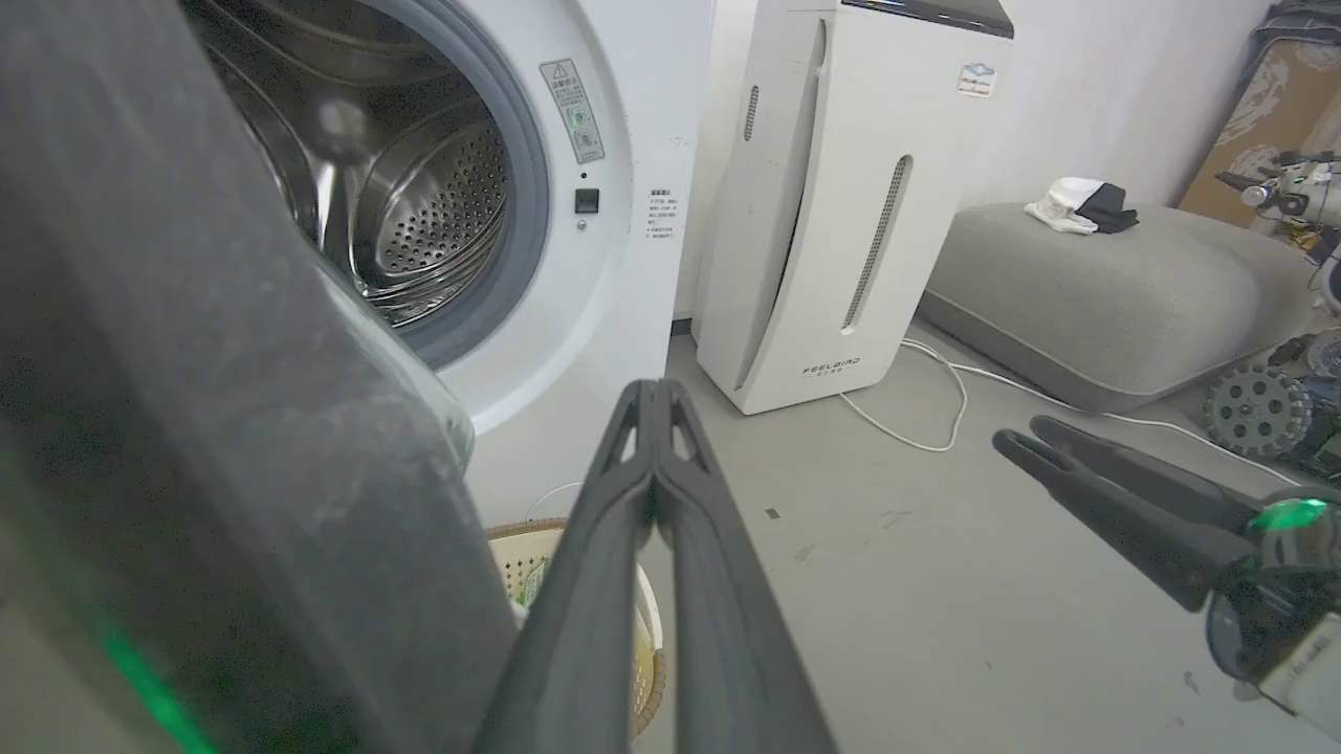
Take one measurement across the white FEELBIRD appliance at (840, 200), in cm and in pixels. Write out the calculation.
Physical span ≈ 40.3 cm
Endpoints: (724, 175), (949, 224)
Apparent span = sqrt((949 - 724)^2 + (224 - 175)^2) = 230 px
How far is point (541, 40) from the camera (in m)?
0.38
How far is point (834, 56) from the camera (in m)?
0.64
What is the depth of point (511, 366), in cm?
52.2
